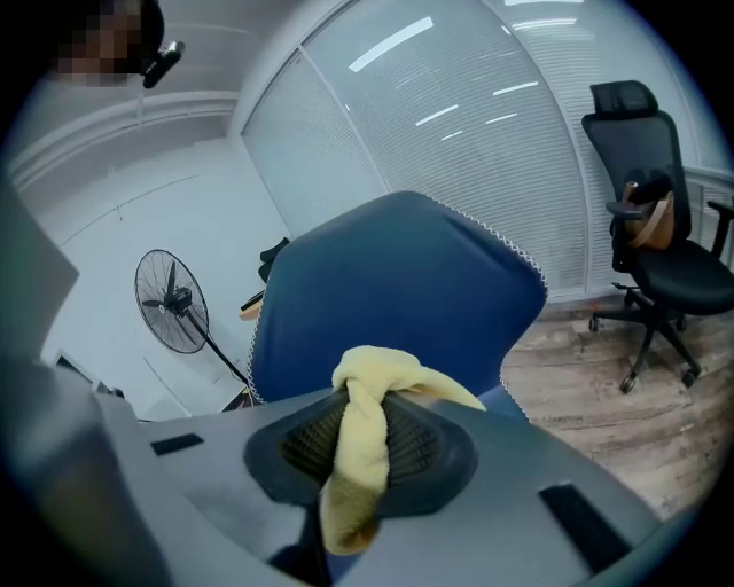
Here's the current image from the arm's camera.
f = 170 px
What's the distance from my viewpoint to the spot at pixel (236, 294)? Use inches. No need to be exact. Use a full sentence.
The spot at pixel (236, 294) lies at roughly 54 inches from the camera.
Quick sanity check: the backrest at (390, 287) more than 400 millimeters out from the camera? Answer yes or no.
No
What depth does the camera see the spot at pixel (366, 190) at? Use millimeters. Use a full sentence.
The range from the camera to the spot at pixel (366, 190) is 1013 millimeters.
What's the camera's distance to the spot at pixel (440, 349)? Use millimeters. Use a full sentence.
The distance between the lens and the spot at pixel (440, 349) is 234 millimeters.
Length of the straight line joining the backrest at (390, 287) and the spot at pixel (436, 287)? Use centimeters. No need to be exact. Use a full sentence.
The Euclidean distance from the backrest at (390, 287) to the spot at pixel (436, 287) measures 6 centimeters.
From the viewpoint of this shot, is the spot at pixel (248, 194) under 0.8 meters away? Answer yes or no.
No
